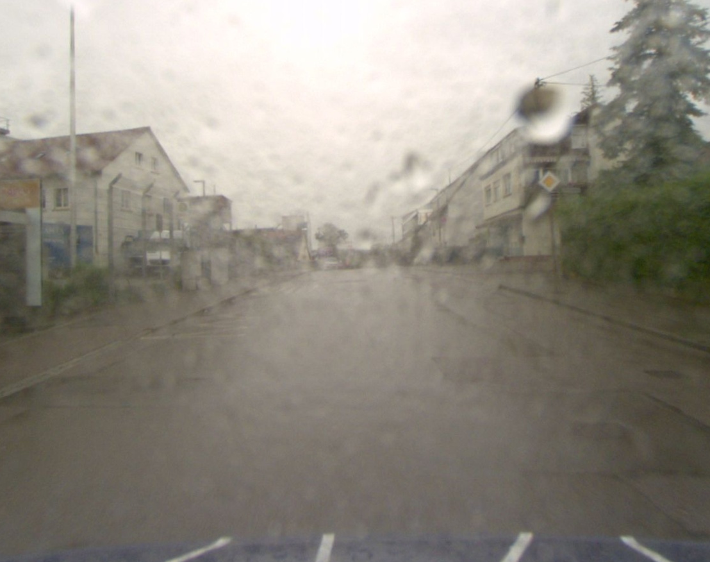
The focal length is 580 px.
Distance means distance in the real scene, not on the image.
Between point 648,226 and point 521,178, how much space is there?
77.5 feet

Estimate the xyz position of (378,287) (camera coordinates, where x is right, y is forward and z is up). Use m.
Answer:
(0.79, 21.69, -0.17)

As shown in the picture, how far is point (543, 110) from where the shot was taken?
120 ft

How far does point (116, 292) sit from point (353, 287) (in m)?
9.06

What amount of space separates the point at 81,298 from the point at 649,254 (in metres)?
13.5

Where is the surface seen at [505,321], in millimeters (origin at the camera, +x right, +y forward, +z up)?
(2948, 11867, -783)

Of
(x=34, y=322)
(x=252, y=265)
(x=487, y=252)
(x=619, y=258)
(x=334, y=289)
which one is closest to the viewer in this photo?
(x=34, y=322)

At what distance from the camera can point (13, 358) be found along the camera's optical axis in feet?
32.1

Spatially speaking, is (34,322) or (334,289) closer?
(34,322)

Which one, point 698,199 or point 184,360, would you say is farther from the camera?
point 698,199

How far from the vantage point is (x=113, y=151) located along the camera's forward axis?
1558 inches

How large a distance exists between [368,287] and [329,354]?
521 inches

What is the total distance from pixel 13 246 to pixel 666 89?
1638 centimetres

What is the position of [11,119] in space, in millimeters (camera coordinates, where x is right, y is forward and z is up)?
(-30736, 49651, 14392)

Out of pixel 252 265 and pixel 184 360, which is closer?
pixel 184 360

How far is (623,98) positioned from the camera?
16.7m

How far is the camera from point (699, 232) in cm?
1104

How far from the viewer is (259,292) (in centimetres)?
2150

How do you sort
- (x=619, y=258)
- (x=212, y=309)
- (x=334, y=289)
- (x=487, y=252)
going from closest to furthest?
(x=619, y=258) → (x=212, y=309) → (x=334, y=289) → (x=487, y=252)

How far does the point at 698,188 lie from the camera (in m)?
11.1

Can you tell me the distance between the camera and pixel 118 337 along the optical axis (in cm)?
1107

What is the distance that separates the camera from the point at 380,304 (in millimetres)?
15067

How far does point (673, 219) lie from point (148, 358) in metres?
10.3
